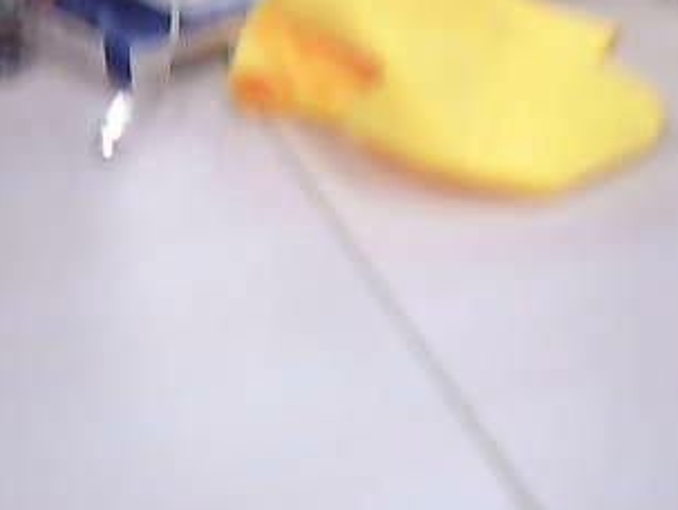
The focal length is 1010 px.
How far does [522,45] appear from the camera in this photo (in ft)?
1.681

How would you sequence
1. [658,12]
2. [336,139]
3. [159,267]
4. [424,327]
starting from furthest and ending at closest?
[658,12] > [336,139] > [159,267] > [424,327]

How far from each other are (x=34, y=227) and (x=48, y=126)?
0.291 feet

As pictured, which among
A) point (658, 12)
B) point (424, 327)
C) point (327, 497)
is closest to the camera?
point (327, 497)

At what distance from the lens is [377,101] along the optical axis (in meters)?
0.465

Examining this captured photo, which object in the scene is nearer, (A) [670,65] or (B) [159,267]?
(B) [159,267]

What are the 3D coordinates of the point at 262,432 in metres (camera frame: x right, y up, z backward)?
(-0.025, -0.058, -0.334)

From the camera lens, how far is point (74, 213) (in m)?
0.442

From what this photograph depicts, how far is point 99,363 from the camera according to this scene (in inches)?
14.29

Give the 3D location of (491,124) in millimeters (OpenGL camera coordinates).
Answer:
(69, 60, -461)

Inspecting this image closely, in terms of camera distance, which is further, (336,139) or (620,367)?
(336,139)

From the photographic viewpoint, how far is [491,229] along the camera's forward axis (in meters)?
0.435

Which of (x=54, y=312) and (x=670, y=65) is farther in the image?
(x=670, y=65)

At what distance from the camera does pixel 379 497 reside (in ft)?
1.016

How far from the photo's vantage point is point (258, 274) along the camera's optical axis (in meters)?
0.407

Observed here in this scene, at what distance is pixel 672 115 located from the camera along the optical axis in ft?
1.735

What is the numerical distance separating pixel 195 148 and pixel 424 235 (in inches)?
4.99

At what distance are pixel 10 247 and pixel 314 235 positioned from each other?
12.0cm

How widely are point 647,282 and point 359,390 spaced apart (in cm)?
13.4

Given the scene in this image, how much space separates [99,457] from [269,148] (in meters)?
0.206

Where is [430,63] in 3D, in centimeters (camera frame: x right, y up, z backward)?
(4.2, 8.8, -46.9)

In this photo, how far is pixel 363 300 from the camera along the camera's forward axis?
1.286 feet

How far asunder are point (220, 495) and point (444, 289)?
0.131 metres
